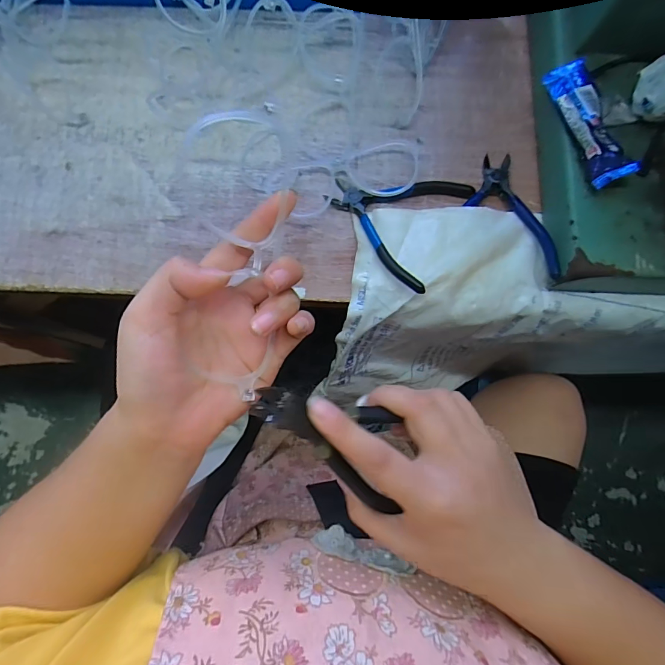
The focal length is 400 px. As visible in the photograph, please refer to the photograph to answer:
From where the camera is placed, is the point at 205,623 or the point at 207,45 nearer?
the point at 205,623

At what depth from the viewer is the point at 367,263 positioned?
1.085ft

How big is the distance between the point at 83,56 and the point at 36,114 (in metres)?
0.074

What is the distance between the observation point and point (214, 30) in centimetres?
37.4

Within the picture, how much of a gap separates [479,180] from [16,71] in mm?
446

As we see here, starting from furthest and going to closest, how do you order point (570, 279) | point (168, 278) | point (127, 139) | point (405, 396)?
point (127, 139) → point (570, 279) → point (405, 396) → point (168, 278)

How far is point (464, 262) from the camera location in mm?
328

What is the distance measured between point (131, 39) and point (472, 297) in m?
0.403

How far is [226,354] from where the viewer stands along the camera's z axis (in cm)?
21.9

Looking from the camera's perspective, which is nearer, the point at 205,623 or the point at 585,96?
the point at 205,623

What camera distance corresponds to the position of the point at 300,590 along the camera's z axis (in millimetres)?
219

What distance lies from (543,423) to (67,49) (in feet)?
2.234

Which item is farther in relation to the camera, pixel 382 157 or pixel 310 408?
pixel 382 157

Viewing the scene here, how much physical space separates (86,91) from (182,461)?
1.209 ft

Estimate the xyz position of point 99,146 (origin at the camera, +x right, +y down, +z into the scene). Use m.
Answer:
(-0.211, -0.169, 0.363)

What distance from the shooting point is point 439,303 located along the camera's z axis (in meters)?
0.335

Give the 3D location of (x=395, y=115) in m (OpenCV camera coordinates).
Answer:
(0.058, -0.202, 0.372)

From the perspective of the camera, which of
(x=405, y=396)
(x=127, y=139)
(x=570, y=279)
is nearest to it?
(x=405, y=396)

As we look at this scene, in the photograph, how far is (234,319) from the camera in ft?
0.722

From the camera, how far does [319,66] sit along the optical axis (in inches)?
14.88

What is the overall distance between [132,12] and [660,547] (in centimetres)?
145.2

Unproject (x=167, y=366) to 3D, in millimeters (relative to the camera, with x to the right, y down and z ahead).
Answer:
(-78, 16, 189)

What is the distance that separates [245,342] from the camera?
22.1 centimetres
